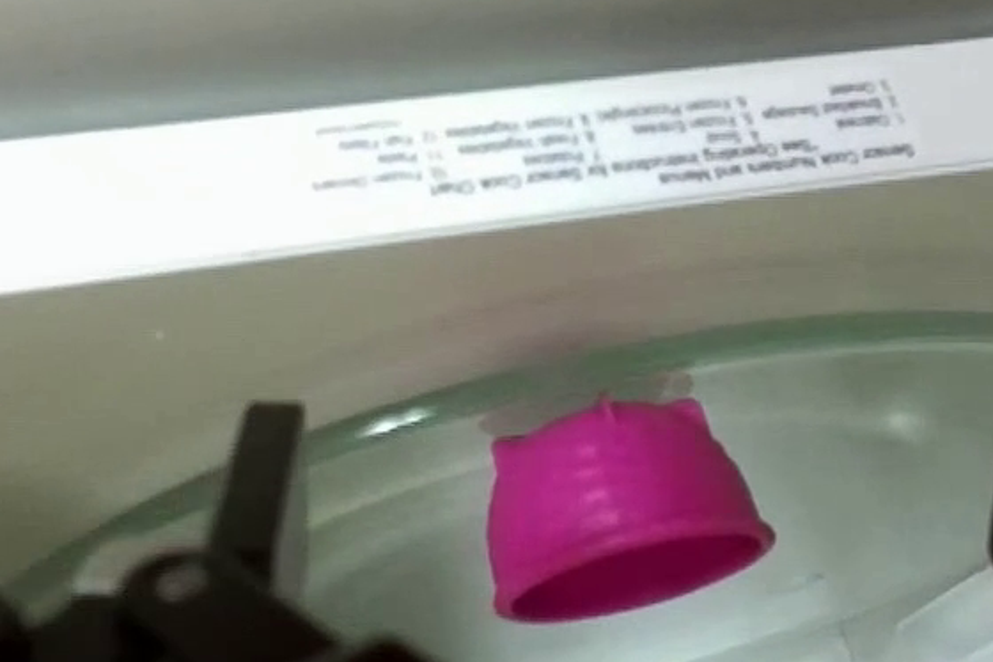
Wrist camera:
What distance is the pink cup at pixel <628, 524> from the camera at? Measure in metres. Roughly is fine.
That's 0.25 m.
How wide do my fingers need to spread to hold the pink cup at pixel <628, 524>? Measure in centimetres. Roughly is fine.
roughly 5 cm
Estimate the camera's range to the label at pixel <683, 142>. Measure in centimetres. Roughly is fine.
It's 25 cm away.
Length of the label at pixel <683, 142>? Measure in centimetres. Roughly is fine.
Approximately 12 cm.
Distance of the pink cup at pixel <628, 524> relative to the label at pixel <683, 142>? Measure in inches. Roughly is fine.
I get 3 in.
